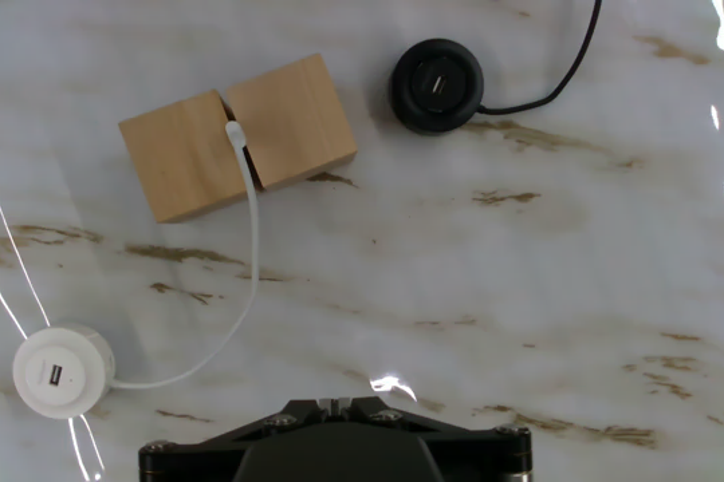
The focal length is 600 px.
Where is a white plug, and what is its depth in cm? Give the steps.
Pixel: (63, 368)
Endpoints: (16, 387), (111, 355)
Apparent span = sqrt((111 - 16)**2 + (387 - 355)**2) = 100 px
True span ~ 6.0 cm
Depth = focal length * true span / apparent span = 600 * 6.0 / 100 = 36.0 cm
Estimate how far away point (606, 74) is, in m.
0.413
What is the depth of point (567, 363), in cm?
42.0
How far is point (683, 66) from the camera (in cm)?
41.4
